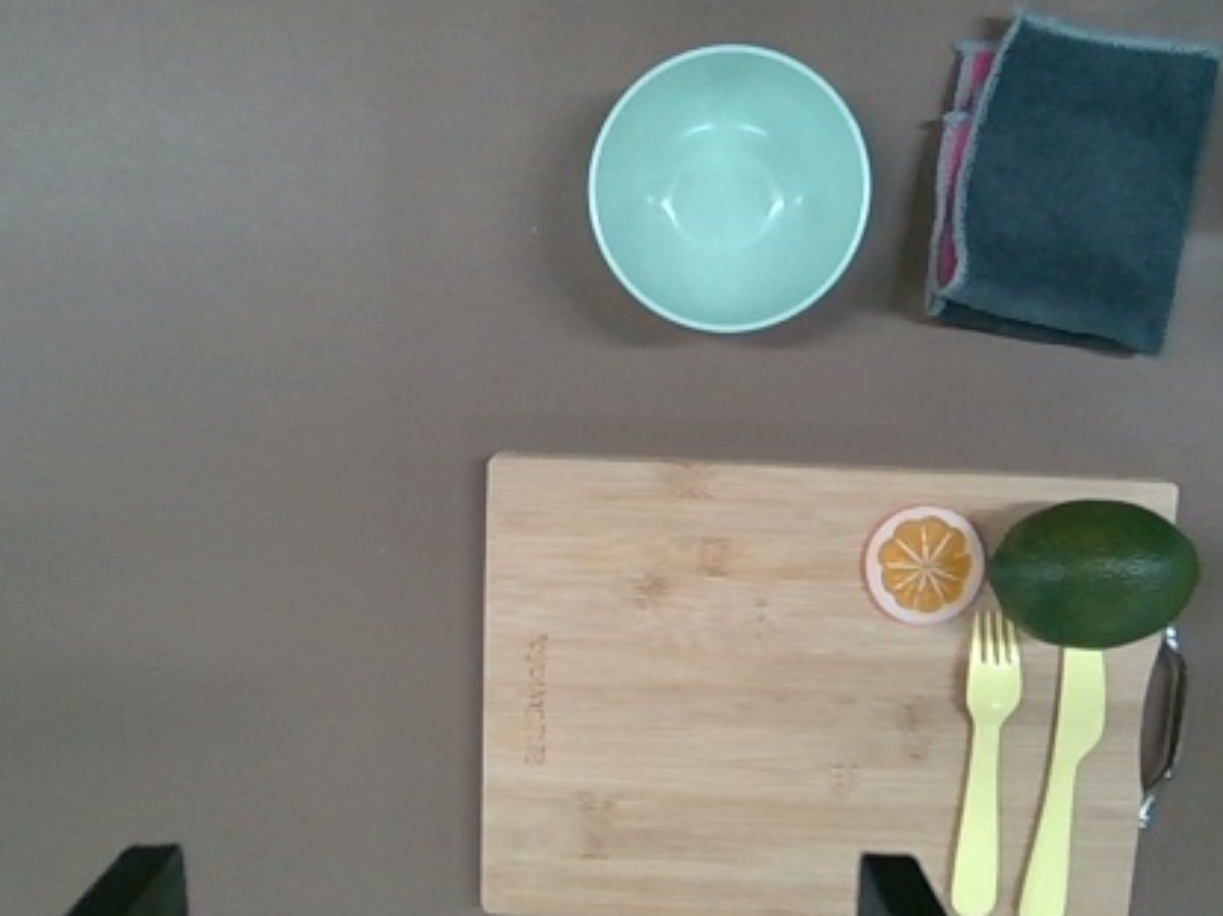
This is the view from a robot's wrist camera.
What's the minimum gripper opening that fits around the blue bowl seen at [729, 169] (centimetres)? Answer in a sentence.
The true width of the blue bowl seen at [729, 169] is 11.9 centimetres.
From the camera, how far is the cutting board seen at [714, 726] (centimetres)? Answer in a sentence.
Measured from the camera, the cutting board seen at [714, 726] is 56.2 centimetres away.
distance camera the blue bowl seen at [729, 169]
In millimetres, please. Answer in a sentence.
From the lens, the blue bowl seen at [729, 169] is about 517 millimetres away.
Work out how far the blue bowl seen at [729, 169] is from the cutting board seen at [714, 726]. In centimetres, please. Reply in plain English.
Straight-line distance, the blue bowl seen at [729, 169] to the cutting board seen at [714, 726]: 26.7 centimetres.
